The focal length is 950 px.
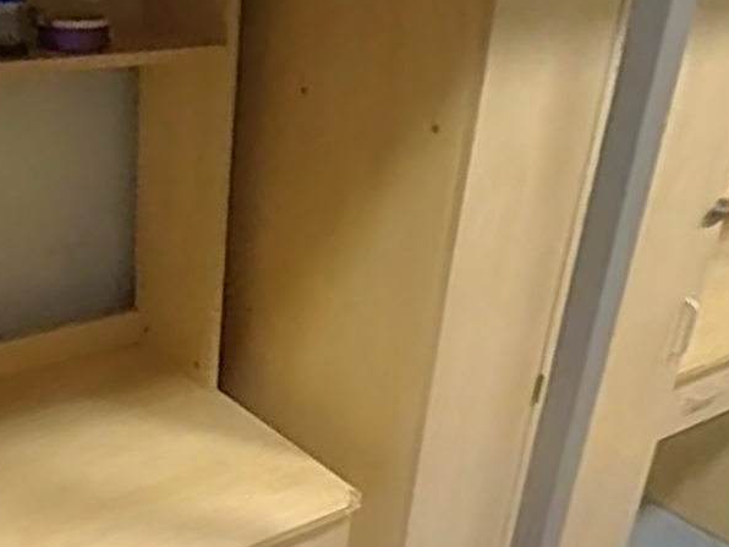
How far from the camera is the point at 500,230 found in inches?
50.94

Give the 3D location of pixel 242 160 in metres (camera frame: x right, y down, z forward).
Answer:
(-0.185, -0.170, 1.448)

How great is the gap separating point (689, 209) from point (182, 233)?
0.772m

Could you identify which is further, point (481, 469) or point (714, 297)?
point (714, 297)

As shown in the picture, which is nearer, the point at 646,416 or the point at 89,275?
the point at 89,275

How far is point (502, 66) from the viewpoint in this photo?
1193mm

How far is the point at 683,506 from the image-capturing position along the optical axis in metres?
2.539

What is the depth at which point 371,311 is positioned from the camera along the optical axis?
1.429 meters

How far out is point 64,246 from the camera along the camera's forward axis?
1534 millimetres

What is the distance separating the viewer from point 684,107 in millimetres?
1477

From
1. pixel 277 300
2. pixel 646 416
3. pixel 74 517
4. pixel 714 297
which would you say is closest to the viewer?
pixel 74 517

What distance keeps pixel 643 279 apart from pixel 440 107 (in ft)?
1.936

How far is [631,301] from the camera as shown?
1.652 m

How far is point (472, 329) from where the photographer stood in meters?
1.362

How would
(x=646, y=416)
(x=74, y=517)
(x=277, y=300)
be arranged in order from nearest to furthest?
(x=74, y=517) → (x=277, y=300) → (x=646, y=416)

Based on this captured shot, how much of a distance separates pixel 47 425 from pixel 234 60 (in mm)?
600

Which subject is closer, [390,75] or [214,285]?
[390,75]

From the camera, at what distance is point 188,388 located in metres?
1.472

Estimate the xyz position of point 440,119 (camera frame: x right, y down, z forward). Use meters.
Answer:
(0.087, -0.187, 1.224)

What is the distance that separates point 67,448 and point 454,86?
0.716 meters

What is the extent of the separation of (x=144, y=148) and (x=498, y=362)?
0.620 metres

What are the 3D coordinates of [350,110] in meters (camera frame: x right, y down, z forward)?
(-0.024, -0.216, 1.313)

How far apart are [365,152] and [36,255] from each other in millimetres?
589
